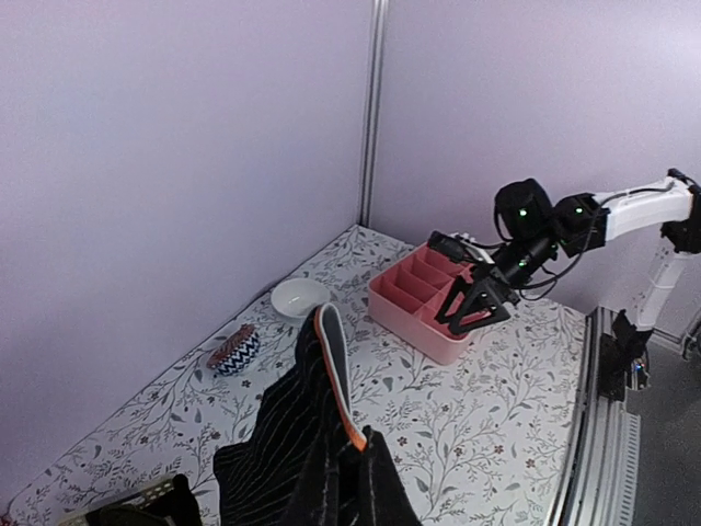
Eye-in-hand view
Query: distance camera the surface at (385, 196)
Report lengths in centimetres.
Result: 108.2cm
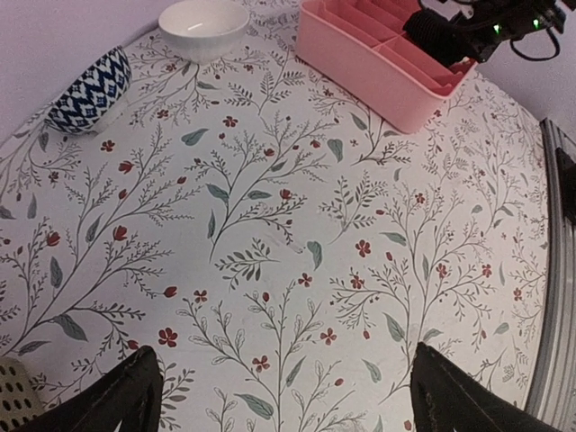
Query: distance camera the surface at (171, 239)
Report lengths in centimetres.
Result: 26.3cm
